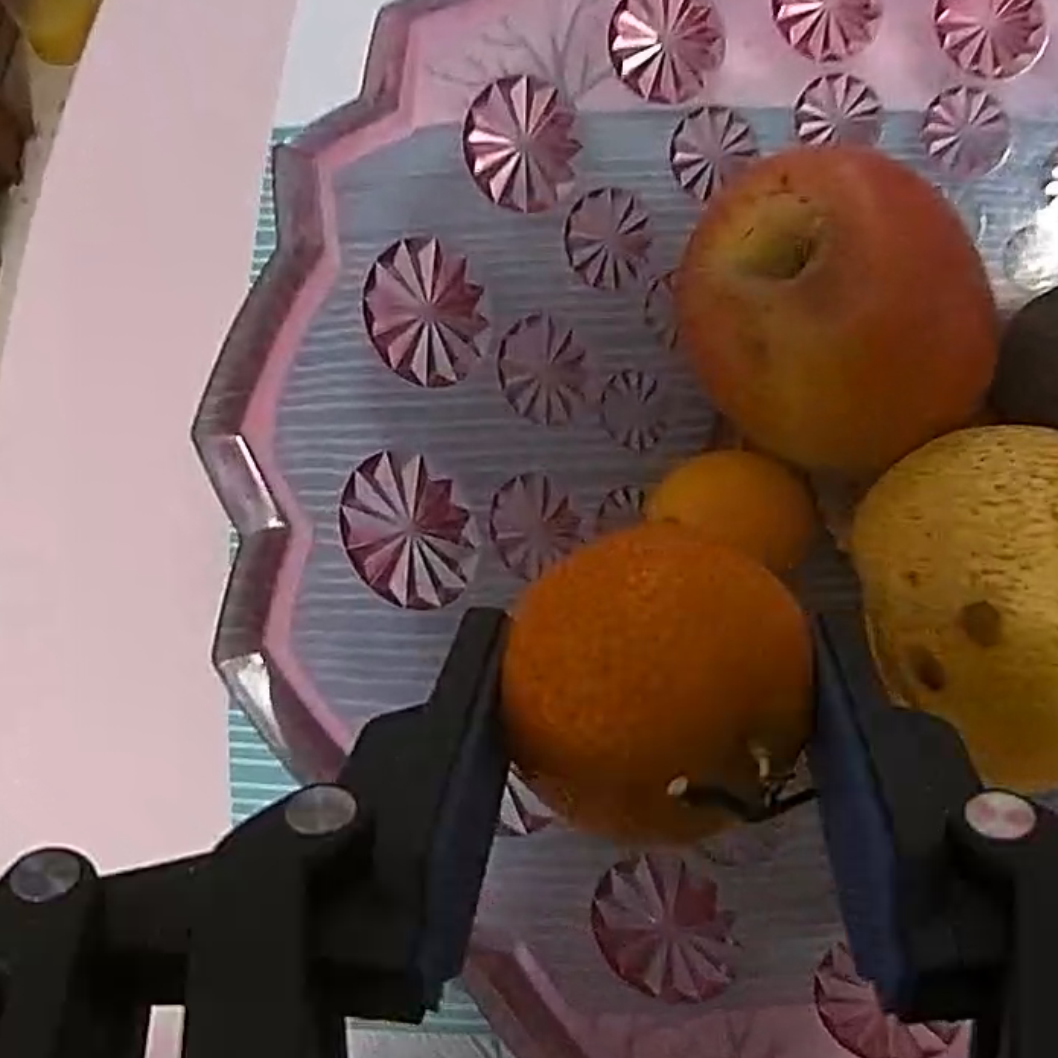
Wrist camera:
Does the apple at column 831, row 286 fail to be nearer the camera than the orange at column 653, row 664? yes
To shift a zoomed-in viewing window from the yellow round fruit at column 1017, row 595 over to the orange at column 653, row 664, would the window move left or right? left
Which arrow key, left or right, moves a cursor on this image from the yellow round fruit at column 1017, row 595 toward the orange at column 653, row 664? left
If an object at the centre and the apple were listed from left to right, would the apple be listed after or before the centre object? after
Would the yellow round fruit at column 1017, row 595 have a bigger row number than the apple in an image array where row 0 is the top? yes
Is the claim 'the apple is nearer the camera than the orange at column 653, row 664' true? no
